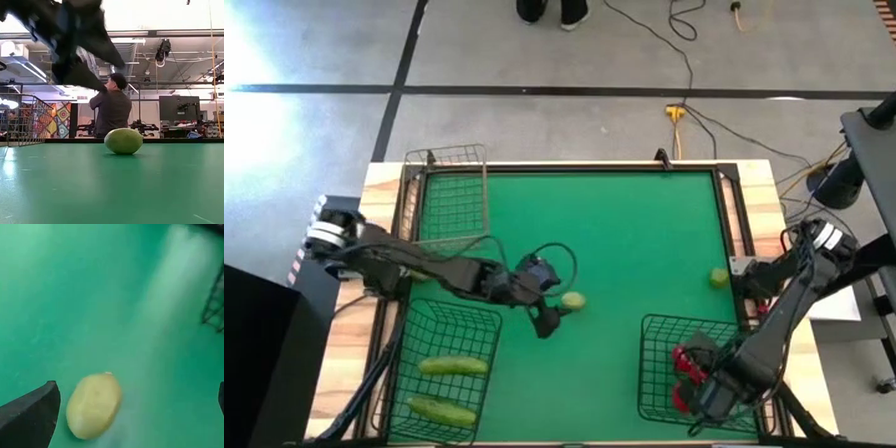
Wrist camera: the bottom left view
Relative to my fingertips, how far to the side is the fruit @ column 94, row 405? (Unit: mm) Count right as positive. -31
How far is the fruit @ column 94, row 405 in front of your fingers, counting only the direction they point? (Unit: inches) 2
